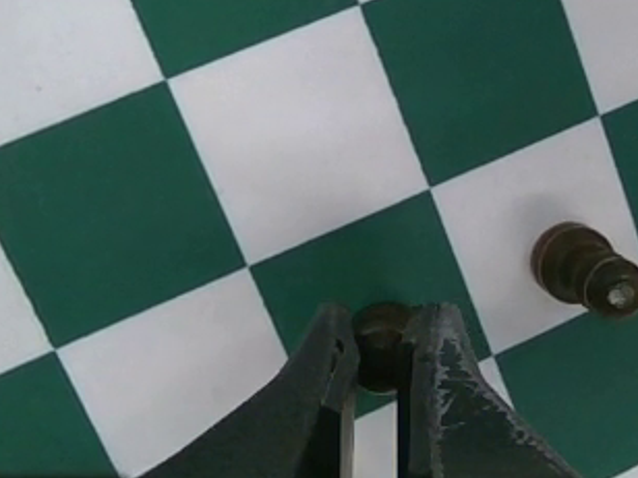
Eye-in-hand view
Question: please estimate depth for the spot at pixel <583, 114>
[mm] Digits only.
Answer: 169

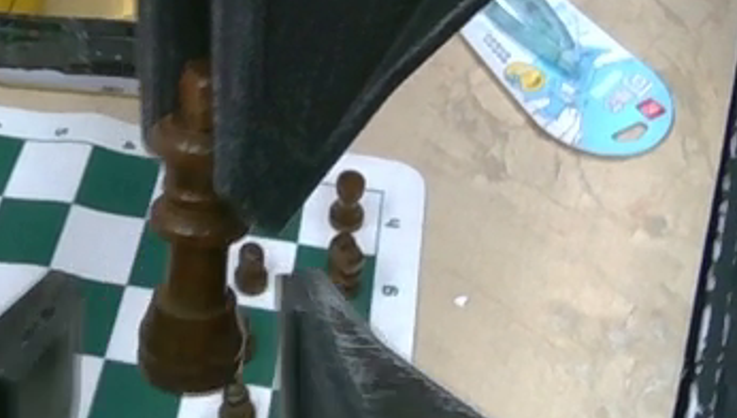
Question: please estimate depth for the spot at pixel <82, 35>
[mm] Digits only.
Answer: 443

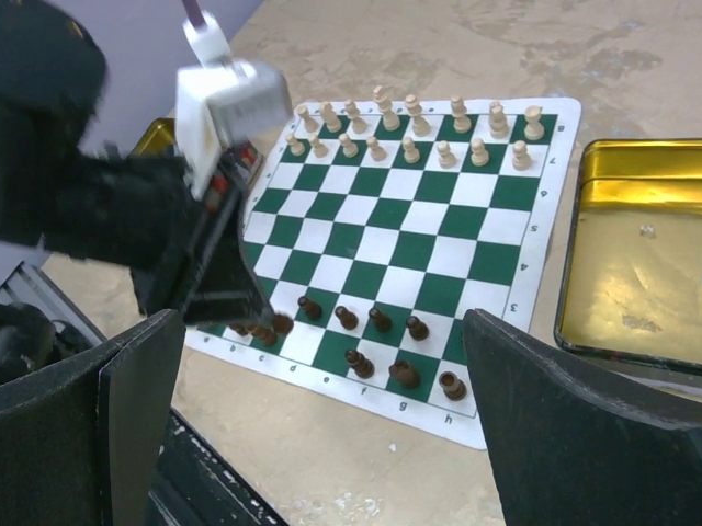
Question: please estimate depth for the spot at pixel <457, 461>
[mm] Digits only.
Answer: 349

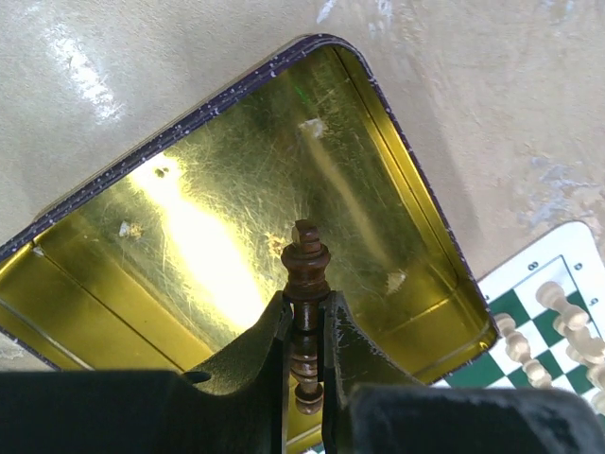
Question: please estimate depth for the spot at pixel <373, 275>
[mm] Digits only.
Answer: 232

